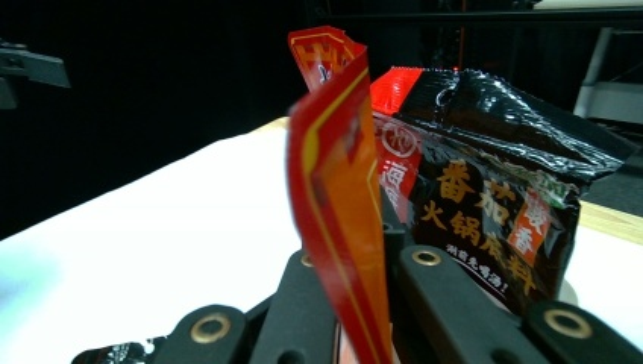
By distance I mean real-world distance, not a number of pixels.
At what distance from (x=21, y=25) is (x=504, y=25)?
1330 millimetres

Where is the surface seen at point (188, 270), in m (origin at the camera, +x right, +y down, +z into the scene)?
(-0.150, 0.101, 0.374)

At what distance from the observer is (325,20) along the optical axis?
1.394 metres

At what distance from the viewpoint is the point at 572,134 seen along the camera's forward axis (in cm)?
11.3

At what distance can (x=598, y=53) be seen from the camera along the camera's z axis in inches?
48.58

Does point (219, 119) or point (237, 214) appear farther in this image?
point (219, 119)

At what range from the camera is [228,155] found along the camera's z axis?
604mm

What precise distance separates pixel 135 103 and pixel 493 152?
4.163ft

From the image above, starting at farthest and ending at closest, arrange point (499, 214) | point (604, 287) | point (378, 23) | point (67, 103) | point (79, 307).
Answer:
point (378, 23)
point (67, 103)
point (79, 307)
point (604, 287)
point (499, 214)

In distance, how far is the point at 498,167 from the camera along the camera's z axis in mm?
146

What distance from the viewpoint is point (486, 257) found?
179mm

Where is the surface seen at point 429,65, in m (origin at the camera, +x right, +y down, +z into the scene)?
(0.596, -0.635, 1.798)

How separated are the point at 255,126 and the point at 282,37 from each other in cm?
42.1

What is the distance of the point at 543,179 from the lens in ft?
0.386

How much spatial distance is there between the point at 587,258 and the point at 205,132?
4.301ft

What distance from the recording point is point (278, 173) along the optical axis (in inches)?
20.83

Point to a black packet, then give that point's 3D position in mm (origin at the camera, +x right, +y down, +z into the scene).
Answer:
(492, 205), at (86, 12, 164)
